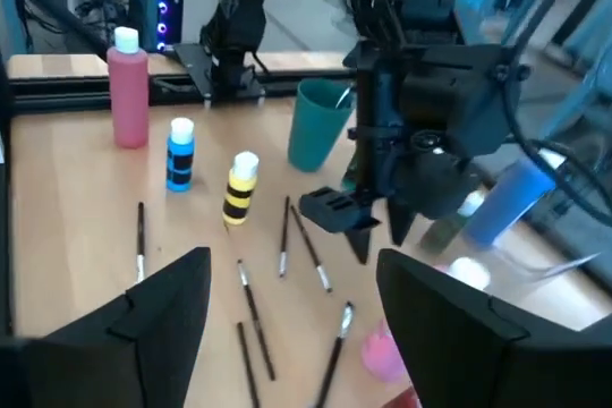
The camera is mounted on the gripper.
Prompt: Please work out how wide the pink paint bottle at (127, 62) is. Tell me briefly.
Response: The pink paint bottle at (127, 62) is roughly 4.7 centimetres across.

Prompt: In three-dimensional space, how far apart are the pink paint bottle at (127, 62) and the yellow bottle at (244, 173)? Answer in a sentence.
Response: The pink paint bottle at (127, 62) and the yellow bottle at (244, 173) sit about 20.4 centimetres from each other.

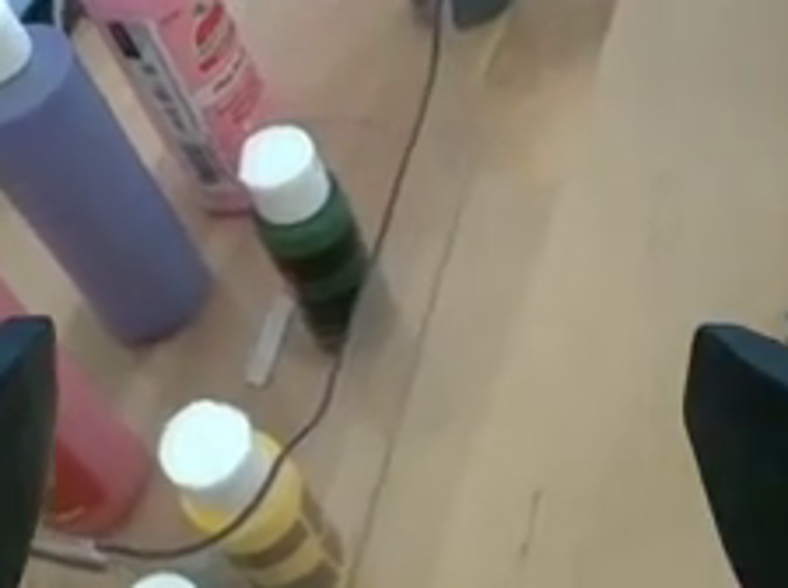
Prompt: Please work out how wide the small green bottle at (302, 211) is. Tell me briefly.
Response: The small green bottle at (302, 211) is roughly 3.1 centimetres across.

